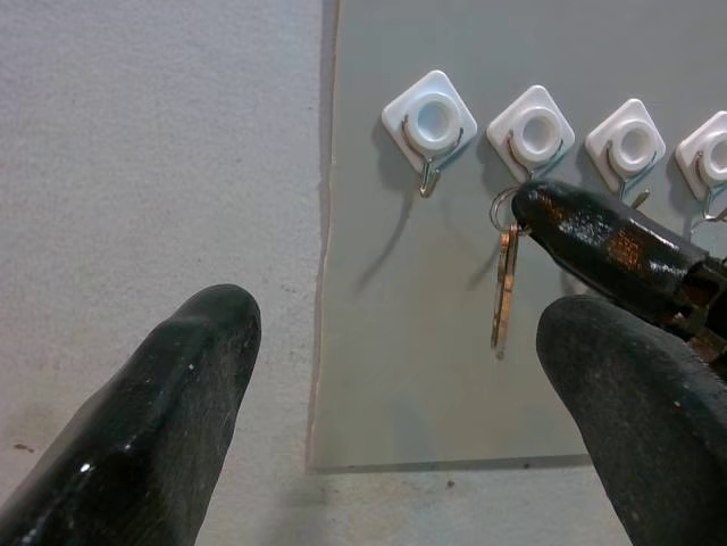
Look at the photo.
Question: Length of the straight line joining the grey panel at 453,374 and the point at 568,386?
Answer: 0.201 m.

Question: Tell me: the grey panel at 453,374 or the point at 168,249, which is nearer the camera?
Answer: The point at 168,249.

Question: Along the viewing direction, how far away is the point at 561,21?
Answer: 0.260 m.

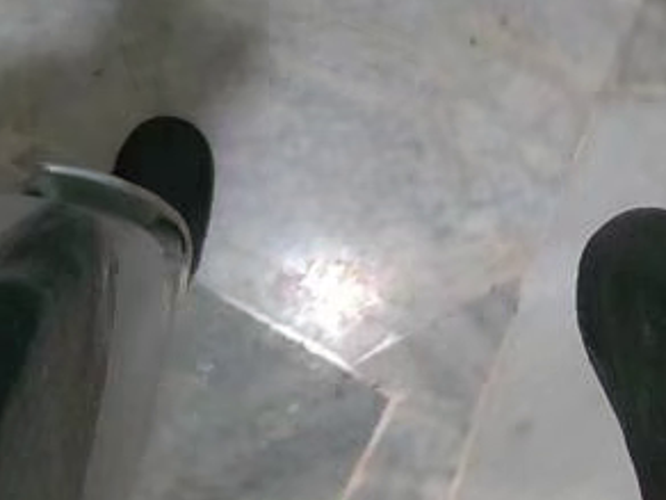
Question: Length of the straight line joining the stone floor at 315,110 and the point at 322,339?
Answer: 0.157 m.

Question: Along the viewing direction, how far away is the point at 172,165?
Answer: 0.601 m.

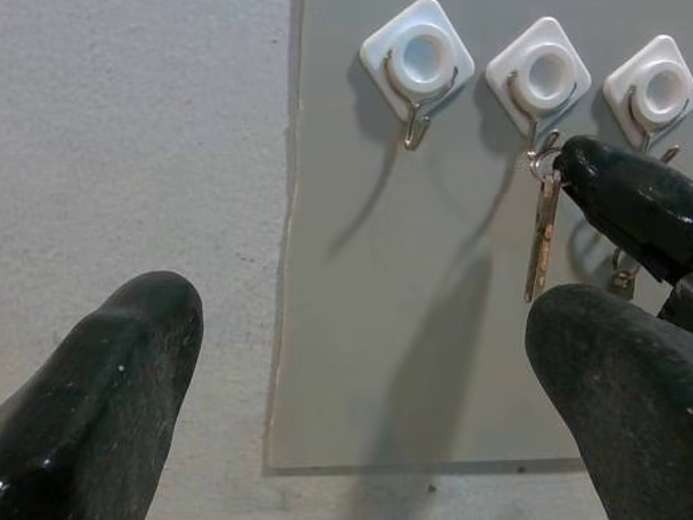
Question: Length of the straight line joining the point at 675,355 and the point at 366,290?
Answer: 0.199 m.

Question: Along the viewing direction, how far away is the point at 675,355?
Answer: 0.071 m.

